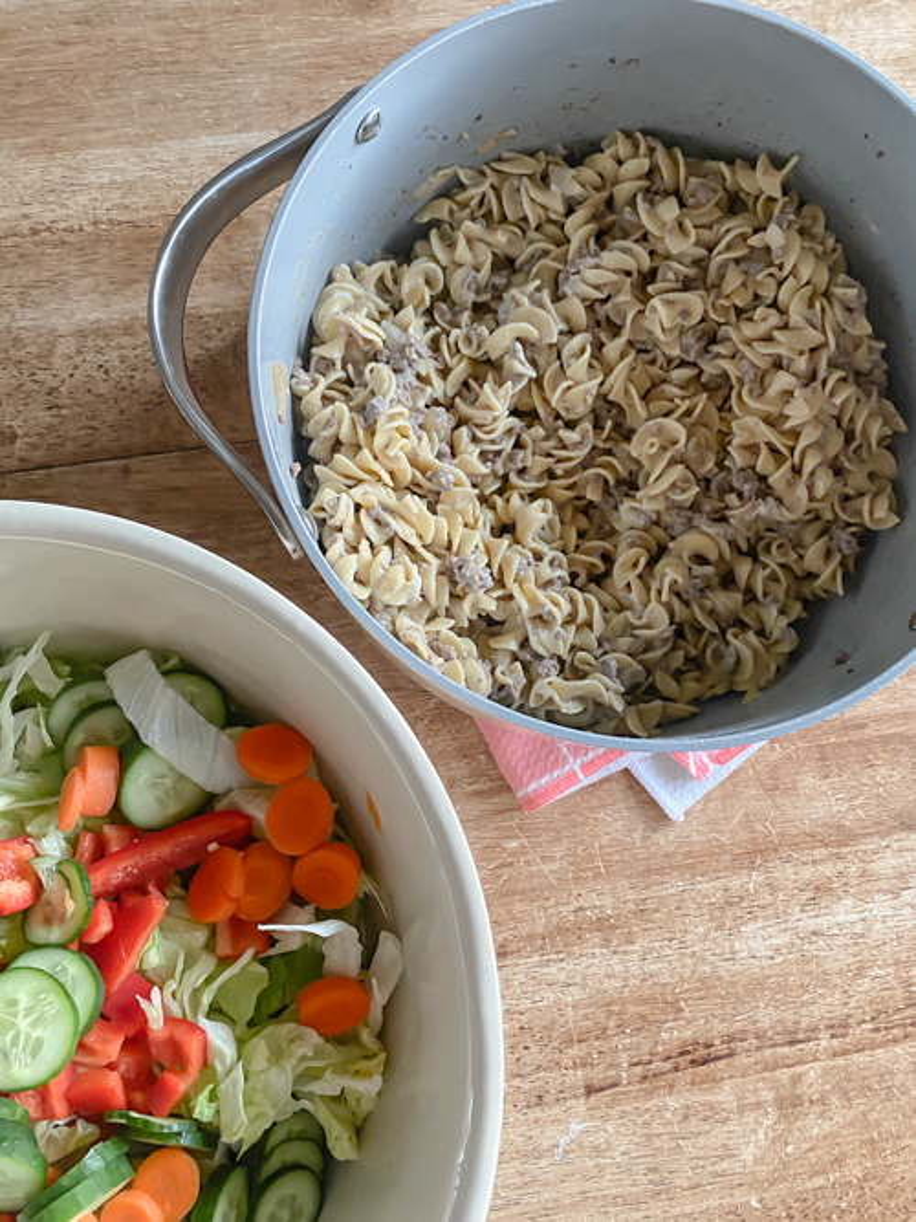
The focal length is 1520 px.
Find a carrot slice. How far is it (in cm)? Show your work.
Pixel: (273, 753)
Opposite edges: (237, 750), (310, 757)
Span in pixels = √((310 - 237)² + (757 - 750)²) = 73 px
Real span ≈ 2.8 cm
Distance from the camera = focal length · real span / span in pixels = 1520 · 2.8 / 73 = 58.3 cm
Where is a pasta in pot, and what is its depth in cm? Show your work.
Pixel: (599, 429)
Opposite edges: (341, 578), (852, 281)
Span in pixels = √((852 - 341)² + (578 - 281)²) = 591 px
Real span ≈ 25.0 cm
Distance from the camera = focal length · real span / span in pixels = 1520 · 25.0 / 591 = 64.3 cm
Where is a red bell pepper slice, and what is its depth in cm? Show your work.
Pixel: (167, 851)
Opposite edges: (90, 883), (250, 818)
Span in pixels = √((250 - 90)² + (883 - 818)²) = 173 px
Real span ≈ 6.5 cm
Distance from the camera = focal length · real span / span in pixels = 1520 · 6.5 / 173 = 57.1 cm
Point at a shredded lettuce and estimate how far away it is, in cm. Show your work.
Pixel: (174, 724)
Opposite edges: (114, 664), (235, 786)
Span in pixels = √((235 - 114)² + (786 - 664)²) = 172 px
Real span ≈ 6.5 cm
Distance from the camera = focal length · real span / span in pixels = 1520 · 6.5 / 172 = 57.4 cm
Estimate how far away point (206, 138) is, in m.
0.66
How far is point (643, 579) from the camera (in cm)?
64.2
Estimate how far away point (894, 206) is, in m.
0.61
